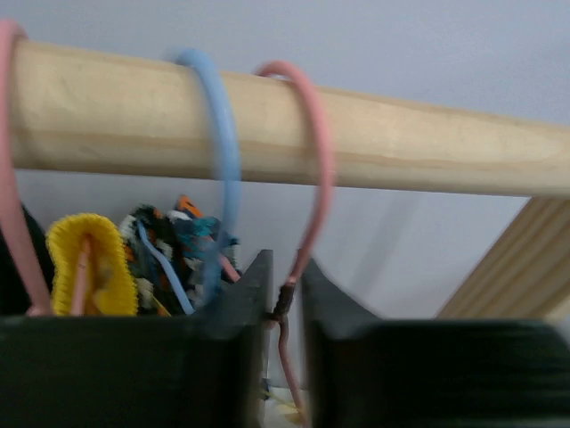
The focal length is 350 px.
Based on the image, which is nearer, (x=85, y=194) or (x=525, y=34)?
(x=525, y=34)

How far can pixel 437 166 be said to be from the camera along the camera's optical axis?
0.101 metres

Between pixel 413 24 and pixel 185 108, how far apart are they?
247mm

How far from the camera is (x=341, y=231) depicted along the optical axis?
0.383 m

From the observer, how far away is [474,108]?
29.5 centimetres

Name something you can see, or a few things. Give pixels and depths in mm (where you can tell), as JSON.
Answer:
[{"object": "pink wire hanger", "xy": [316, 134]}, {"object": "round wooden rail", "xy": [401, 147], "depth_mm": 95}, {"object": "blue wire hanger", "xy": [223, 125]}]

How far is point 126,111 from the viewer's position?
0.074m

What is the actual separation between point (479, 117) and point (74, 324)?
0.387 feet

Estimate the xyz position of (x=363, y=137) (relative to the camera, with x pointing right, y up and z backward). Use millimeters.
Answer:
(21, 21, -92)

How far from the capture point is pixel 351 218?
14.63 inches

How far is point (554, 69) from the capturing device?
27.6cm

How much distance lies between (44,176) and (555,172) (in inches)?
15.89

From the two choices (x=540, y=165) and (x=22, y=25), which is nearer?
(x=540, y=165)

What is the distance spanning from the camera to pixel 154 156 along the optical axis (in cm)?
8.0

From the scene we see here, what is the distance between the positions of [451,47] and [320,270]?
0.243m

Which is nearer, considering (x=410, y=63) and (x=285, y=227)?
(x=410, y=63)

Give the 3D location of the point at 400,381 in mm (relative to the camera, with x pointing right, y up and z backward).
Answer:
(10, -14, -30)

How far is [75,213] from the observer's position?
0.368 meters
